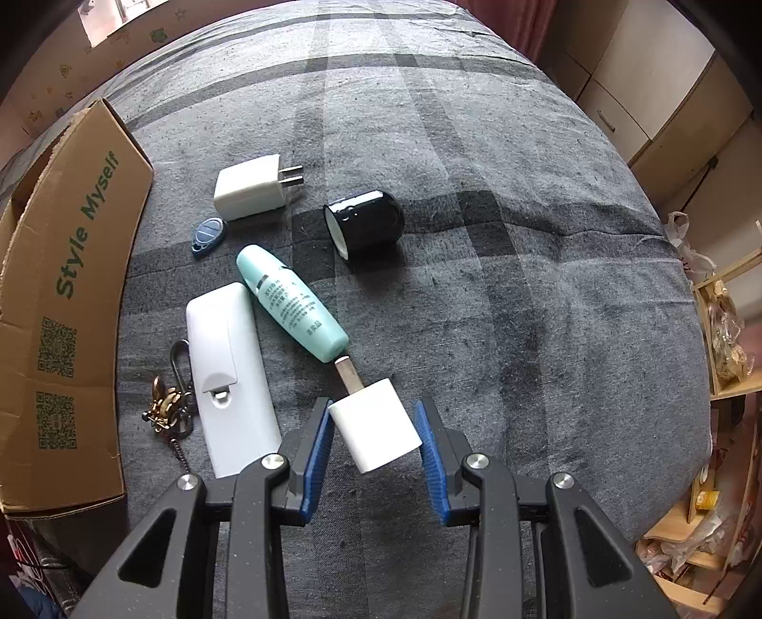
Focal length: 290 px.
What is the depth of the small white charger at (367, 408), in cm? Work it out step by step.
Actual span ~ 2.6 cm
Endpoints: (335, 425), (396, 394)
Span in the image = sqrt((396 - 335)**2 + (425 - 394)**2) = 68 px
Depth = focal length * actual span / span in the image = 290 * 2.6 / 68 = 11.1 cm
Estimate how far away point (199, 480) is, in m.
0.063
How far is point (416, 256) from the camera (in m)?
0.175
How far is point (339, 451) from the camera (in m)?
0.146
